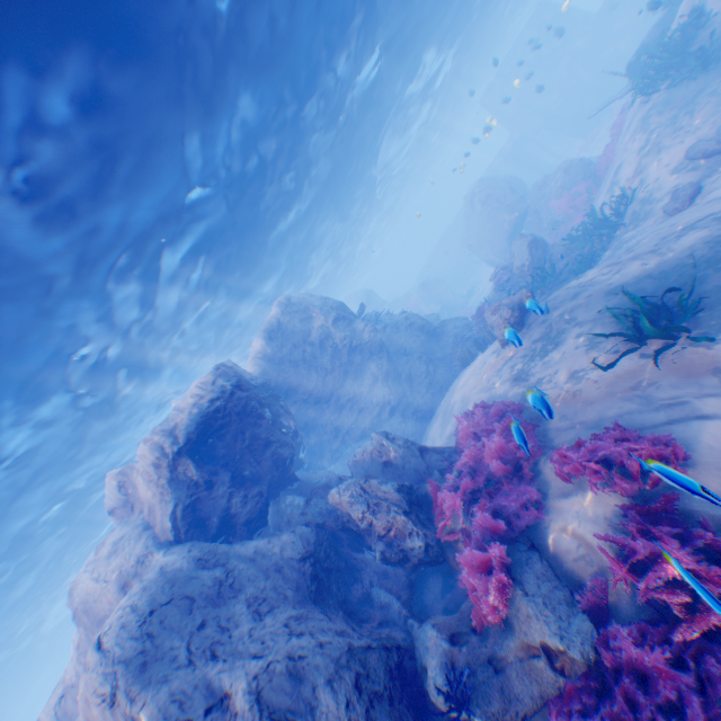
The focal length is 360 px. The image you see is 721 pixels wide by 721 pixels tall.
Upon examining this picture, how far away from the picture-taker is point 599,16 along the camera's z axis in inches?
1223

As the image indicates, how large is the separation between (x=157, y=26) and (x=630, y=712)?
12529 millimetres

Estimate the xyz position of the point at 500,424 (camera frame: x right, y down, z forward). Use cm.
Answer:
(268, 121, 688)

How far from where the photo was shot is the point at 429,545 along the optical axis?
21.7ft

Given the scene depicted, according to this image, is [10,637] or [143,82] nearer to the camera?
[143,82]

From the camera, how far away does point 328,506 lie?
27.5 ft

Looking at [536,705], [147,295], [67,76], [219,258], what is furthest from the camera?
[219,258]

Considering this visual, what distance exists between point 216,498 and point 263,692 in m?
4.52

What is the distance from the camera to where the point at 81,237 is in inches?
347

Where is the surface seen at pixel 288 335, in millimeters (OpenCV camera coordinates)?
(-3057, -1083, 15406)

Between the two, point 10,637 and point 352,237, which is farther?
point 352,237

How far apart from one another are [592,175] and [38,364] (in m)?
24.9

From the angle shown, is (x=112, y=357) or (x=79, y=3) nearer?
(x=79, y=3)

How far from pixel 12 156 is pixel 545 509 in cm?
1093

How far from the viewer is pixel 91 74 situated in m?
6.77

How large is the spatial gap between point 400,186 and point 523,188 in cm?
1681

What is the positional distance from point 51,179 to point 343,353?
10685mm

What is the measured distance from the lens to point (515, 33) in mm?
42531

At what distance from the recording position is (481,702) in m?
4.28

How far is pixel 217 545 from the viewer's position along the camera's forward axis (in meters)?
7.39

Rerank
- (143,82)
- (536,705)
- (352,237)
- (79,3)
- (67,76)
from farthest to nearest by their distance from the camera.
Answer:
(352,237) > (143,82) > (67,76) > (79,3) > (536,705)

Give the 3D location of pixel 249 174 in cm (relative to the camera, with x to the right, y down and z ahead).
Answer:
(-411, -690, 1334)

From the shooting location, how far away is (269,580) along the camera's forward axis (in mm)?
6531
